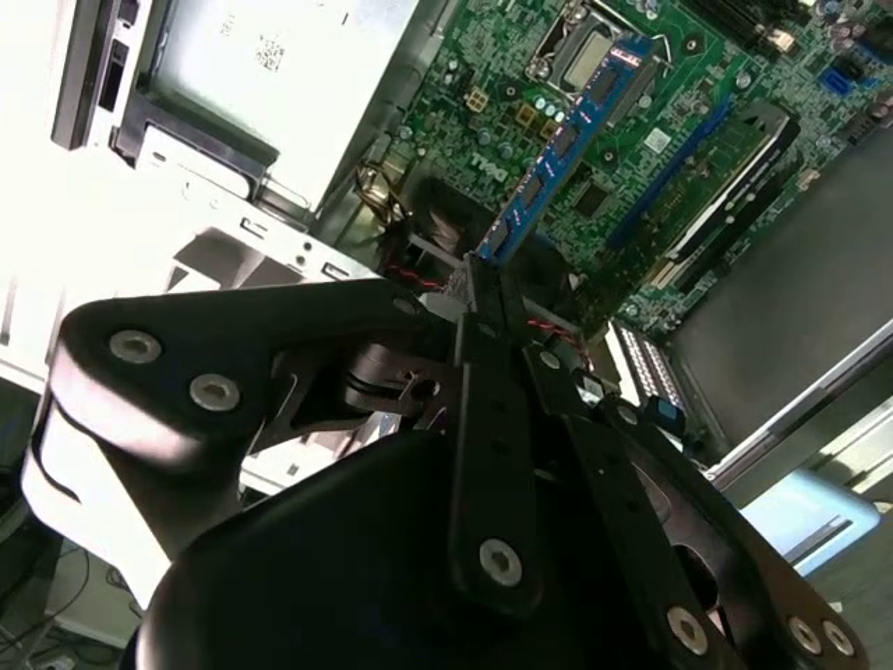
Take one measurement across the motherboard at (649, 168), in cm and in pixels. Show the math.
Physical size ≈ 26.3 cm
Endpoints: (406, 168), (823, 168)
Apparent size = 823 - 406 = 417 px
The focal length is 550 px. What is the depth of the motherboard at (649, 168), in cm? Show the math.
Depth = focal length · physical size / apparent size = 550 · 26.3 / 417 = 34.7 cm
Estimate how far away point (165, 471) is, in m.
0.070
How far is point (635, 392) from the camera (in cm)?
32.6
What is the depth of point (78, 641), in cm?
216.1
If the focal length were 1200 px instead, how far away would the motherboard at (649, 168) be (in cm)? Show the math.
Depth = focal length · physical size / apparent size = 1200 · 26.3 / 417 = 75.7 cm
